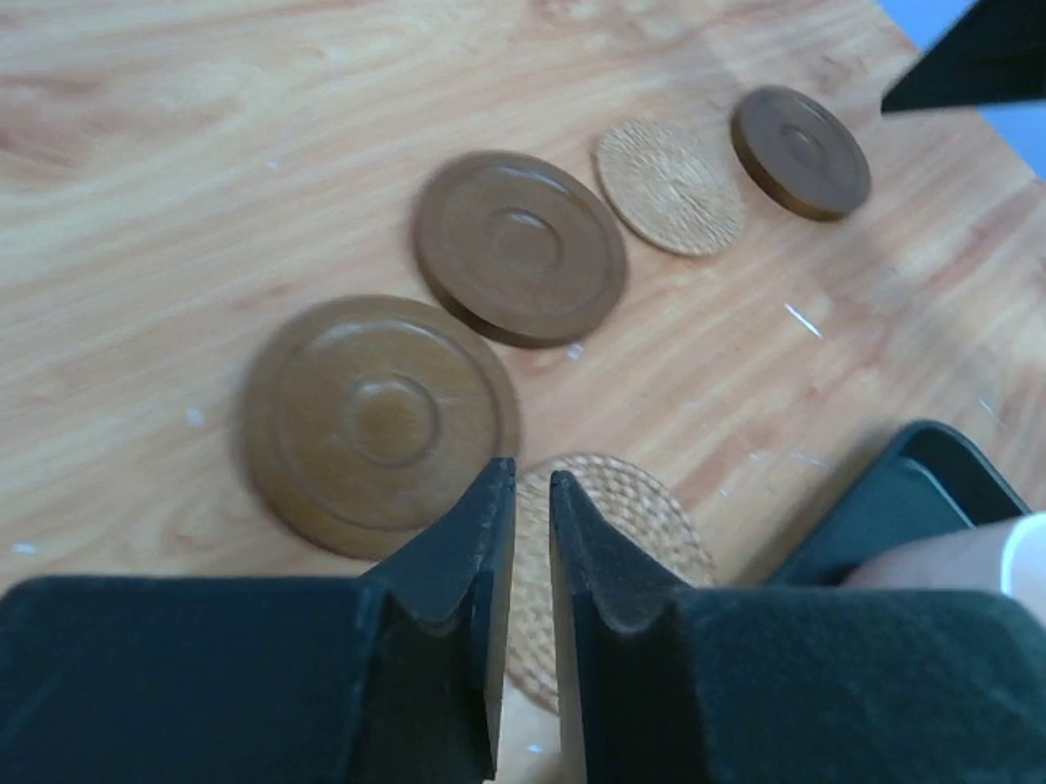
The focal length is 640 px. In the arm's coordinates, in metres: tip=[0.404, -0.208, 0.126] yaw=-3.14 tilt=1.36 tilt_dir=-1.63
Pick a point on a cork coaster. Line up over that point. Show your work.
Cork coaster: at (666, 183)
Spot straight below the gripper: (438, 572)
Offset right in the image: about 0.109 m
Offset up in the image: about 0.232 m
Image right, in the arm's axes = (cos(yaw), sin(yaw)) = (cos(-3.14), sin(-3.14)) = (-1.000, -0.002)
Image up, in the arm's axes = (-sin(yaw), cos(yaw)) = (0.002, -1.000)
Move = offset right * image right + offset up * image up = 0.109 * (-1.000, -0.002) + 0.232 * (0.002, -1.000) = (-0.109, -0.232) m
Target = tip + move = (0.404, -0.208) + (-0.109, -0.232) = (0.295, -0.440) m
Distance to move = sqrt((-0.109)^2 + (-0.232)^2) = 0.256 m
Lined up already (within 0.02 m)? 0.256 >= 0.02, so no
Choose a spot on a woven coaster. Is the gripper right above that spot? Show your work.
Woven coaster: at (638, 505)
Spot straight below the gripper: (438, 572)
Offset right in the image: about 0.087 m
Offset up in the image: about 0.039 m
Image right, in the arm's axes = (cos(yaw), sin(yaw)) = (cos(-3.14), sin(-3.14)) = (-1.000, -0.002)
Image up, in the arm's axes = (-sin(yaw), cos(yaw)) = (0.002, -1.000)
Move = offset right * image right + offset up * image up = 0.087 * (-1.000, -0.002) + 0.039 * (0.002, -1.000) = (-0.087, -0.039) m
Target = tip + move = (0.404, -0.208) + (-0.087, -0.039) = (0.317, -0.247) m
Distance to move = sqrt((-0.087)^2 + (-0.039)^2) = 0.095 m
Lined up (within 0.02 m)? 0.095 >= 0.02, so no
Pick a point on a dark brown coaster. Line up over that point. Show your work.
Dark brown coaster: at (796, 151)
Spot straight below the gripper: (438, 572)
Offset right in the image: about 0.215 m
Offset up in the image: about 0.301 m
Image right, in the arm's axes = (cos(yaw), sin(yaw)) = (cos(-3.14), sin(-3.14)) = (-1.000, -0.002)
Image up, in the arm's axes = (-sin(yaw), cos(yaw)) = (0.002, -1.000)
Move = offset right * image right + offset up * image up = 0.215 * (-1.000, -0.002) + 0.301 * (0.002, -1.000) = (-0.214, -0.301) m
Target = tip + move = (0.404, -0.208) + (-0.214, -0.301) = (0.190, -0.509) m
Distance to move = sqrt((-0.214)^2 + (-0.301)^2) = 0.369 m
Lined up already (within 0.02 m)? 0.369 >= 0.02, so no
